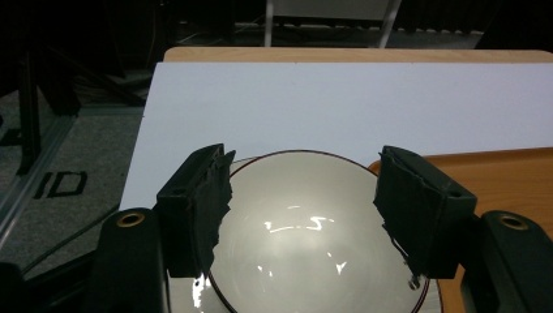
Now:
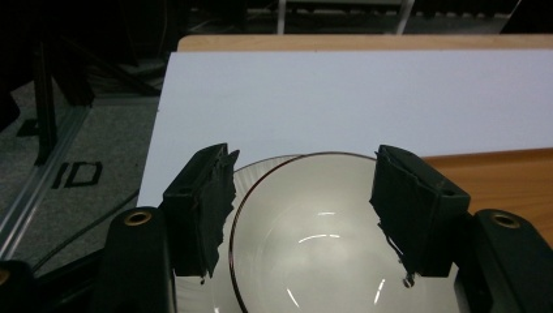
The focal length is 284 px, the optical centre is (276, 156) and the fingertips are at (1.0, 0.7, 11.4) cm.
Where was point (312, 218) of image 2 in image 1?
[293, 215]
